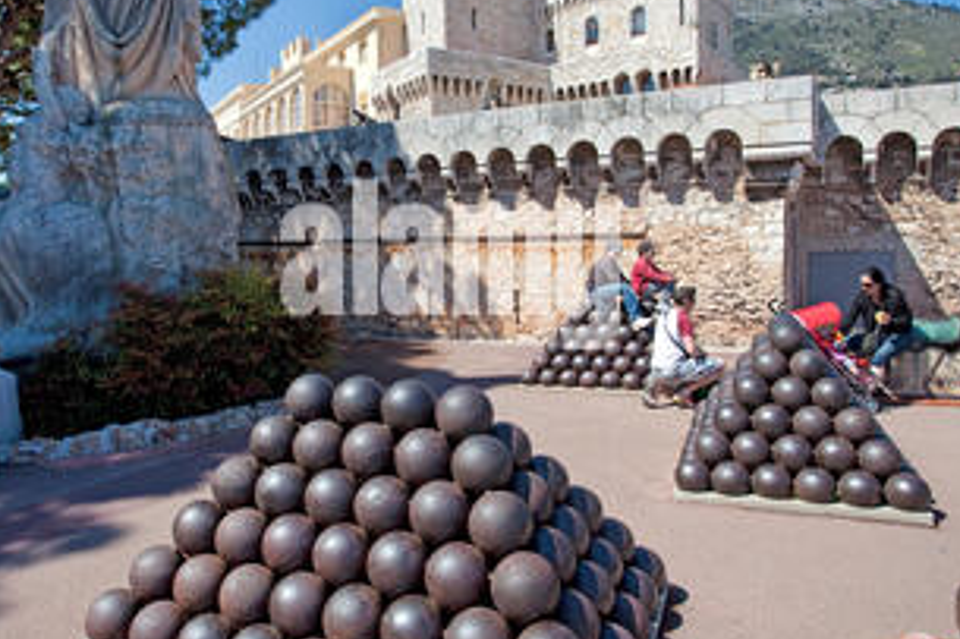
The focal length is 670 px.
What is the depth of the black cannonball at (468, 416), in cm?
250.5
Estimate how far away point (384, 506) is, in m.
2.385
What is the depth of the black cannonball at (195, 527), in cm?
271.1
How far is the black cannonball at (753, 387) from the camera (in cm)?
450.0
